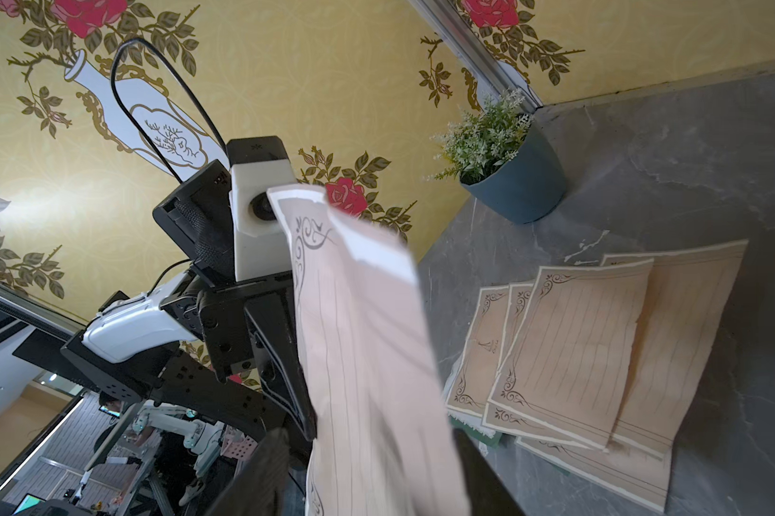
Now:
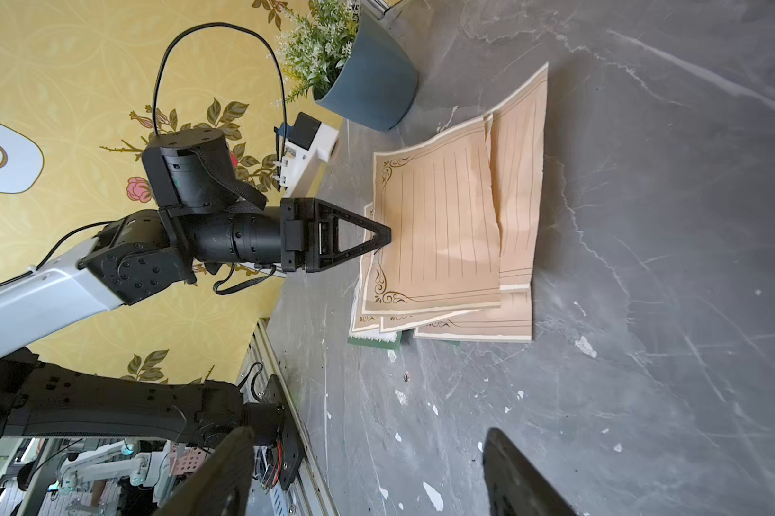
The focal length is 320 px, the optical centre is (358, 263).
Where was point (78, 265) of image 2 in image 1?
moved
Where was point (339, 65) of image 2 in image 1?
[498, 163]
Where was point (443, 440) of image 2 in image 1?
out of view
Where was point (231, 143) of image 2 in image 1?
[367, 189]
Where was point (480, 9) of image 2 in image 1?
[655, 145]
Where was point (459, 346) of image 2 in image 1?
[567, 477]
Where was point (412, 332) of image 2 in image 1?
[514, 438]
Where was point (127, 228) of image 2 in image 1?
moved
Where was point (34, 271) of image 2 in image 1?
moved
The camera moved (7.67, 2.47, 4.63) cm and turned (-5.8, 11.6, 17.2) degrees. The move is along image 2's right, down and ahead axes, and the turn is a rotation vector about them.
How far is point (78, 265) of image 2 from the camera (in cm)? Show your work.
In image 1: it moved, so can't triangulate
Depth: about 27.9 cm
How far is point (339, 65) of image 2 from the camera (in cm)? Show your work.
In image 1: (498, 163)
Lens distortion: small, but non-square pixels can throw off triangulation
Depth: about 42.1 cm
